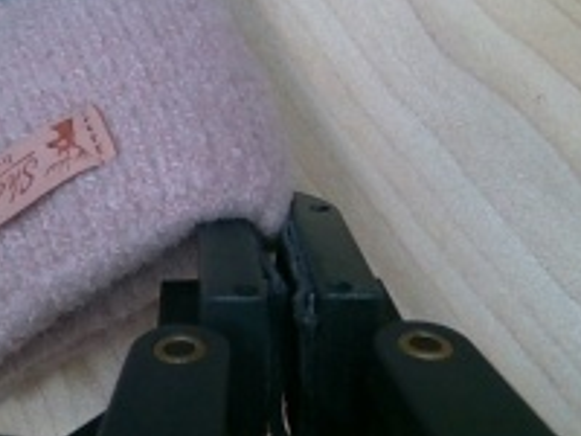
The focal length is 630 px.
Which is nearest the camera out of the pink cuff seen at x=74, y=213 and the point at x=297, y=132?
pink cuff seen at x=74, y=213
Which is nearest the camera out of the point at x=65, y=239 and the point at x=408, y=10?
point at x=65, y=239
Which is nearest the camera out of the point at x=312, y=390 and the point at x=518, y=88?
point at x=312, y=390
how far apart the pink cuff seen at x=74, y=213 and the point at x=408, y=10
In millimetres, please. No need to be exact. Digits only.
99
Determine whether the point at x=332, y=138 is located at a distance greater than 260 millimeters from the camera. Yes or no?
No.
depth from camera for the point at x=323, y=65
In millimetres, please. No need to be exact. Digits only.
151
